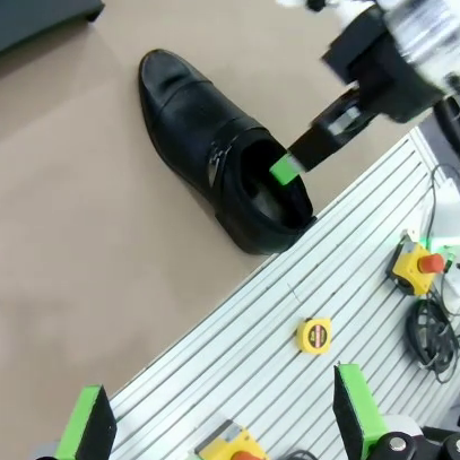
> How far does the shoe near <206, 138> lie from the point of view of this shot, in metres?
0.408 metres
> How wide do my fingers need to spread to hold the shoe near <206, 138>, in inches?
3.8 inches
